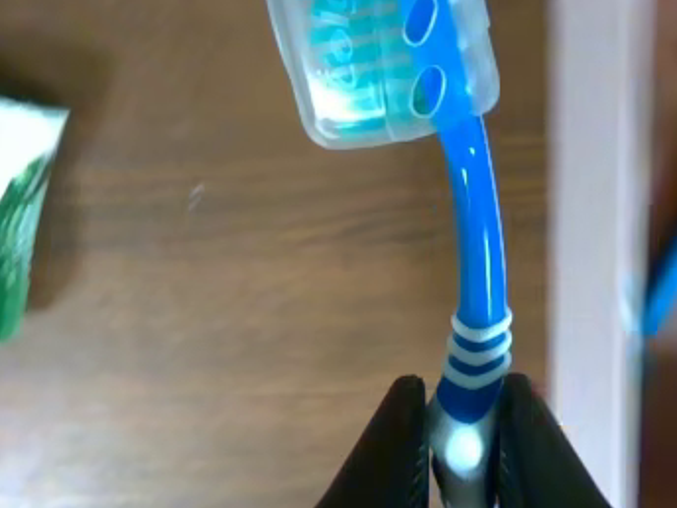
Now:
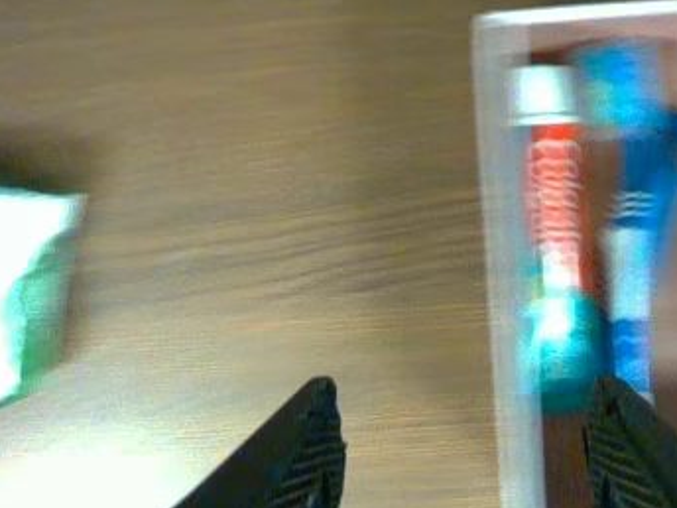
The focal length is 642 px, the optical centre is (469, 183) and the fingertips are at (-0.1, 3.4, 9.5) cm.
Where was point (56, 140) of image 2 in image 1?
[42, 47]
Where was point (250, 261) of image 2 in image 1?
[267, 202]
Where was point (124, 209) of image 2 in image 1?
[119, 135]
